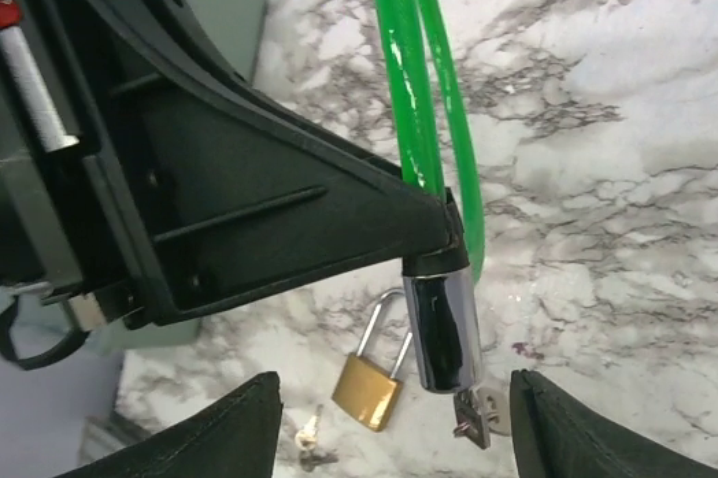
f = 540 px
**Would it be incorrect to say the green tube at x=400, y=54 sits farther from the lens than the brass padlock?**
Yes

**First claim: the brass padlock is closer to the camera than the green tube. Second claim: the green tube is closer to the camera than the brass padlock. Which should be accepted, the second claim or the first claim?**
The second claim

